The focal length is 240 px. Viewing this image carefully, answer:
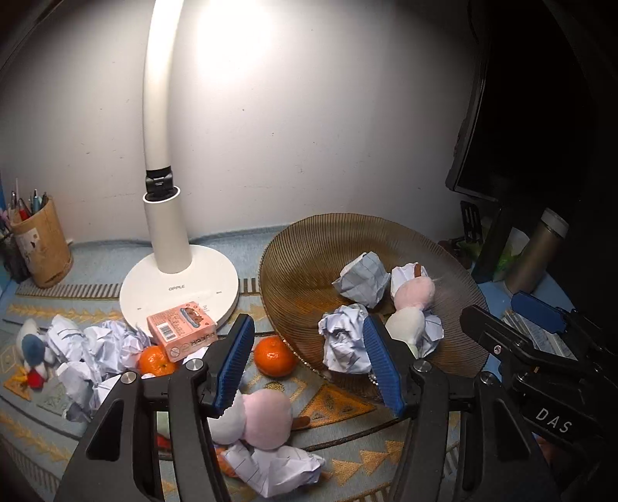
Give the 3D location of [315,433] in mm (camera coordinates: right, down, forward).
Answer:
(8, 155, 167)

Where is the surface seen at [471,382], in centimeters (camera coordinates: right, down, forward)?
(6.2, 4.7, 6.4)

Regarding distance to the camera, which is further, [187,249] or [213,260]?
[213,260]

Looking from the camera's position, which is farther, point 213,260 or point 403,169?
point 403,169

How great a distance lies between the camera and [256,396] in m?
0.15

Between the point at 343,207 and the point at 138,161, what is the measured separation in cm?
31.5

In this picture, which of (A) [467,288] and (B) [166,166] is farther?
(A) [467,288]

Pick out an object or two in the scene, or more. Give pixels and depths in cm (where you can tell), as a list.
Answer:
- paper ball [344, 344]
- small plush toy [33, 351]
- amber ribbed glass bowl [309, 263]
- pink box [182, 336]: 17.5 cm
- pen holder [39, 239]

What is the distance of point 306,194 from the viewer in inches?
13.40

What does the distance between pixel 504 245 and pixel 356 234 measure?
1.025ft

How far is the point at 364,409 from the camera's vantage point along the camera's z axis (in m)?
0.19

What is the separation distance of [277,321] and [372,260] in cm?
13.7

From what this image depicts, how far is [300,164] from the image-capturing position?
0.31 meters

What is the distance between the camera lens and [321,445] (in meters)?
0.16

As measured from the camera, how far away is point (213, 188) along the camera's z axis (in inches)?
11.75

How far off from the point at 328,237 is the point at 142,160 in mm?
284

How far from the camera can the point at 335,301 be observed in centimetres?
29.2

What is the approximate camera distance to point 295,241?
0.29 m
